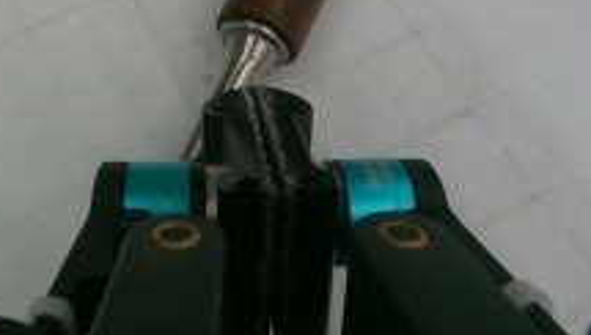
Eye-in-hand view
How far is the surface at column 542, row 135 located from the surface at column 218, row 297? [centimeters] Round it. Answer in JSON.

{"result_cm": 9}

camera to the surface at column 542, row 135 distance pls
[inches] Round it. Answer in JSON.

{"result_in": 5}

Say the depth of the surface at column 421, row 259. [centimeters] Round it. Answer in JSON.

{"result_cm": 7}

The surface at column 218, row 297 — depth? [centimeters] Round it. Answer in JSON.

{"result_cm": 6}

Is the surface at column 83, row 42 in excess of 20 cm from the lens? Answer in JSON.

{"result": false}

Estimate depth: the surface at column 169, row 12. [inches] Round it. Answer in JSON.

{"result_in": 5}

